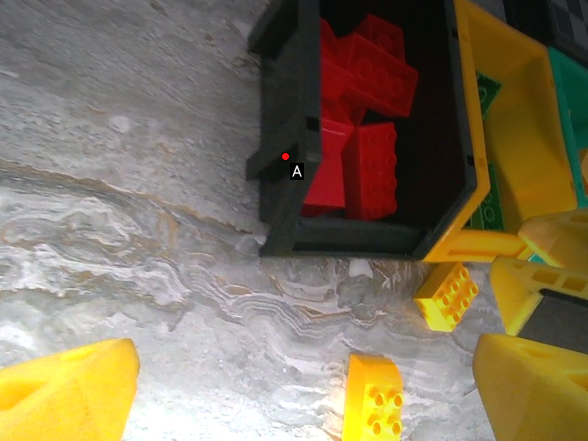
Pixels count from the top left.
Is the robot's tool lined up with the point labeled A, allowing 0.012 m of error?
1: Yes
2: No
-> 2
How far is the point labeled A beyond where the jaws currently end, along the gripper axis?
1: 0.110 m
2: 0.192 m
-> 1
